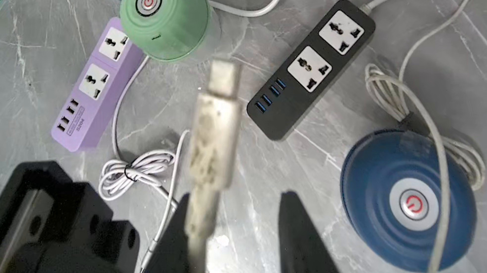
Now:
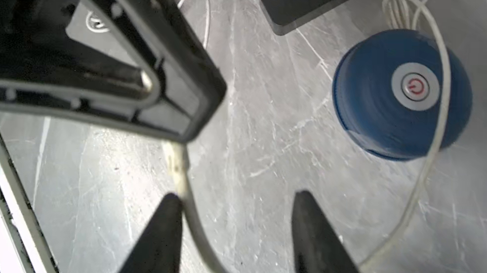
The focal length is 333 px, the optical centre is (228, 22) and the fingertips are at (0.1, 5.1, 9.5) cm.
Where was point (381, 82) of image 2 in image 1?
[381, 203]
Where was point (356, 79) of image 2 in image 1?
[359, 198]
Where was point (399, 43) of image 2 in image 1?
[388, 155]
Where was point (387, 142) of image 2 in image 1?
[402, 264]
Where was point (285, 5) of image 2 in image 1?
[276, 115]
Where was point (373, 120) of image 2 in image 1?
[384, 244]
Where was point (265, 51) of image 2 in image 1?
[273, 163]
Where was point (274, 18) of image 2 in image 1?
[269, 135]
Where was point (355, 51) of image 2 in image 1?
[351, 162]
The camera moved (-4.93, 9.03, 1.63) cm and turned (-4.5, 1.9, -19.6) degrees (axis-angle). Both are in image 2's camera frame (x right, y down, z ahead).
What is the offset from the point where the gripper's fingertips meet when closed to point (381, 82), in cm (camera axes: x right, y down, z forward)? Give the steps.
Same point in image 1: (381, 203)
Lens distortion: small
Corrected for the turn = (381, 203) rotated by (4.5, -1.9, 19.6) degrees = (301, 205)
Disparity in y = 205 - 82 = 123 px
Pixels from centre = 205 - 22 = 183 px
Depth = (focal length · move down - pixels from centre · move ahead) / disparity = (333 · 9.03 - 183 · 1.63) / 123 = (3006.99 - 298.29) / 123 = 2708.7 / 123 = 22.0 cm
Right of the camera ≈ 10.1 cm
Down from the camera ≈ 3.7 cm
From the fingertips = (right, down, depth) - fingertips = (10.1, 3.7, 22.0) - (0.1, 5.1, 9.5) = (10.0, -1.4, 12.5) cm
Would the fingertips close on that exact spot? no
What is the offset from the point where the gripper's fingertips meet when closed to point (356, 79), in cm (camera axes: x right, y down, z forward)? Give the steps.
Same point in image 1: (359, 198)
Lens distortion: small
Corrected for the turn = (359, 198) rotated by (4.5, -1.9, 19.6) degrees = (283, 195)
Disparity in y = 195 - 79 = 116 px
Pixels from centre = 195 - 22 = 173 px
Depth = (focal length · move down - pixels from centre · move ahead) / disparity = (333 · 9.03 - 173 · 1.63) / 116 = (3006.99 - 281.99) / 116 = 2725 / 116 = 23.5 cm
Right of the camera ≈ 9.0 cm
Down from the camera ≈ 3.8 cm
From the fingertips = (right, down, depth) - fingertips = (9.0, 3.8, 23.5) - (0.1, 5.1, 9.5) = (8.9, -1.3, 14.0) cm
Would the fingertips close on that exact spot? no
